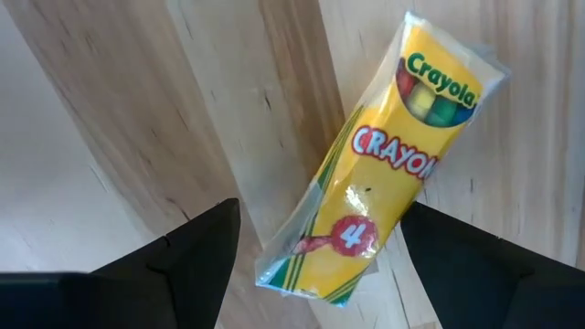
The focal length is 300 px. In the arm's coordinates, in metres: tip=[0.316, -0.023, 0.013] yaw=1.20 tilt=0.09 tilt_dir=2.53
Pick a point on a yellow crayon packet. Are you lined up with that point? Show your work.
Yellow crayon packet: at (384, 174)
Spot straight below the gripper: (321, 219)
Gap right in the picture: about 0.016 m
Gap up in the picture: about 0.023 m
Picture right, in the arm's axes = (cos(yaw), sin(yaw)) = (cos(1.20), sin(1.20)) = (0.362, 0.932)
Picture up, in the arm's axes = (-sin(yaw), cos(yaw)) = (-0.932, 0.362)
Move = gap right * picture right + gap up * picture up = 0.016 * (0.362, 0.932) + 0.023 * (-0.932, 0.362) = (-0.016, 0.023) m
Goal = tip + move = (0.316, -0.023) + (-0.016, 0.023) = (0.300, 0.000) m
Length of the move = sqrt((-0.016)^2 + 0.023^2) = 0.028 m
Lined up (within 0.02 m)? 0.028 >= 0.02, so no
